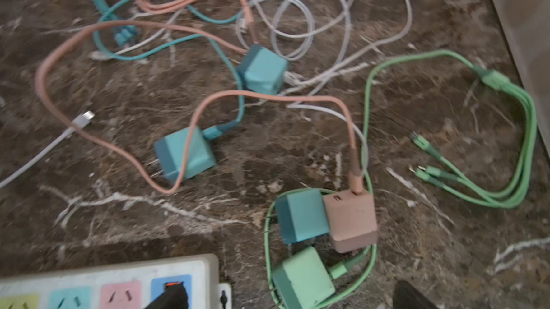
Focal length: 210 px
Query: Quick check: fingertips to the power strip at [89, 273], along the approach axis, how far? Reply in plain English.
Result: Looking down the gripper's axis, the fingertips are behind the power strip at [89, 273] by 62mm.
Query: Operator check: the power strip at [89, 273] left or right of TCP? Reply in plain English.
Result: To center on the power strip at [89, 273], the arm must translate left.
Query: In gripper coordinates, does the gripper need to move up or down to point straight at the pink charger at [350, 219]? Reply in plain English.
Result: In the end effector's frame, pointing straight at the pink charger at [350, 219] requires the gripper to move down.
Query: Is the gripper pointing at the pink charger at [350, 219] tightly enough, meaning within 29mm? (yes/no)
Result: No.
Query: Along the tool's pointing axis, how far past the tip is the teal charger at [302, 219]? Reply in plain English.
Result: The axial distance from the jaws to the teal charger at [302, 219] is 92mm.
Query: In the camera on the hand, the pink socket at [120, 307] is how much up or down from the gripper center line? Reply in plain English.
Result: Viewed through the wrist-mounted camera, the pink socket at [120, 307] is displaced vertically from the gripper's boresight by 81mm down.
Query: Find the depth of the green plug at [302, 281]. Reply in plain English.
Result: Relative to the camera, the green plug at [302, 281] sits at a depth of 179mm.
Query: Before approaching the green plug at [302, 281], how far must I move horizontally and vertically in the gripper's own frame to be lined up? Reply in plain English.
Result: The in-plane displacement from the gripper axis to the green plug at [302, 281] amounts to 12mm right and 70mm down.
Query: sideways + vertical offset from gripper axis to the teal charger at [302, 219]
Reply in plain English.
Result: The sideways and vertical offset from the gripper's axis to the teal charger at [302, 219] is 13mm right and 34mm down.
